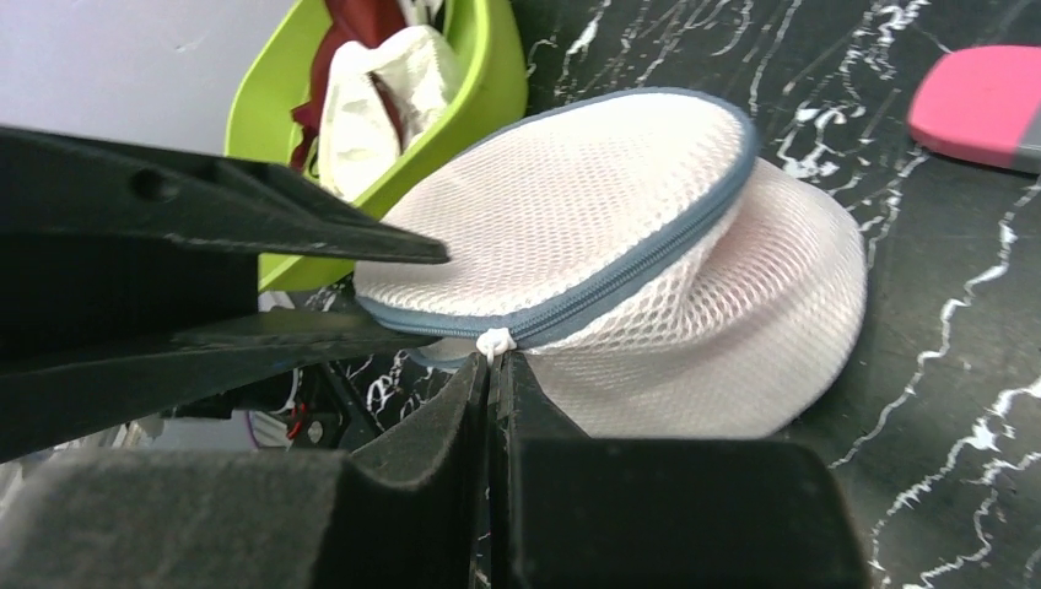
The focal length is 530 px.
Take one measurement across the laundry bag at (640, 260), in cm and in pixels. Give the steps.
True size ≈ 17.8 cm
Edges: (436, 173), (848, 349)
Size in pixels = √((848 - 436)² + (349 - 173)²) = 448 px
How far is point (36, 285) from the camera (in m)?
0.13
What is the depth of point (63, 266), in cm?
13.5
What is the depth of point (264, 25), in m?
0.62
